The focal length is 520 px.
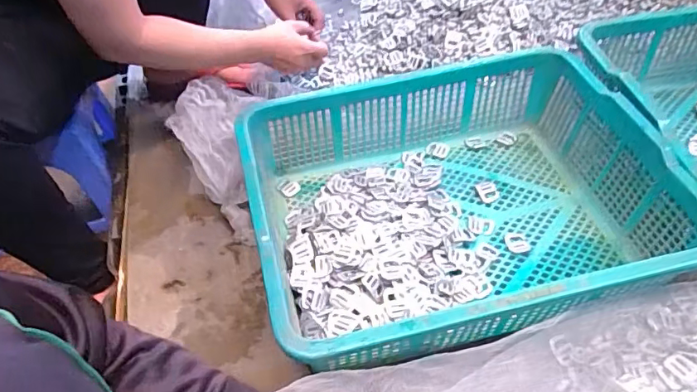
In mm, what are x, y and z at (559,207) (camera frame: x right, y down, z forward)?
(290, 17, 729)

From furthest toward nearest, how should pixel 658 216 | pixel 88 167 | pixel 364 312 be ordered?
pixel 88 167 > pixel 658 216 > pixel 364 312

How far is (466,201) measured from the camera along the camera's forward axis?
72.9 centimetres

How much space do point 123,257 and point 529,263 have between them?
0.531 meters

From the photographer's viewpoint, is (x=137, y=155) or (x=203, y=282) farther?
(x=137, y=155)

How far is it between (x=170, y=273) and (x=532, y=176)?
0.525 metres

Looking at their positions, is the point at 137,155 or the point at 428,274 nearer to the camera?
the point at 428,274

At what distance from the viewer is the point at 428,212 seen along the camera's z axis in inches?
27.34

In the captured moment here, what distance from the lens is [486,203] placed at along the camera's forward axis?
0.729m

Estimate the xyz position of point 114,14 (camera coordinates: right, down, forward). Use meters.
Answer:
(-0.281, -0.218, 0.619)

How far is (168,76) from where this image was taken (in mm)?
944

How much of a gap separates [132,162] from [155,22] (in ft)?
0.792

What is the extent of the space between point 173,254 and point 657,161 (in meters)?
0.615

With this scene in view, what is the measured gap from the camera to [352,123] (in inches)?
29.61

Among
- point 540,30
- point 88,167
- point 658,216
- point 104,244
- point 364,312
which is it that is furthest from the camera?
point 540,30

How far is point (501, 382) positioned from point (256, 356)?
27.2cm

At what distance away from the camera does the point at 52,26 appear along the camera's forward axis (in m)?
0.679

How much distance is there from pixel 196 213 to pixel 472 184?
0.397 meters

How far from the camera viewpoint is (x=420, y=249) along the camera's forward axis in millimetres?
637

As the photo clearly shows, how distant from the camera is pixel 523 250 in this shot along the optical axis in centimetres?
67.1

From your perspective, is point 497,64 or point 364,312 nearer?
point 364,312

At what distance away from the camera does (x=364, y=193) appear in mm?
705

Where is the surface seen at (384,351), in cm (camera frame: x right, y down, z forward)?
(3.8, 16.6, 54.4)
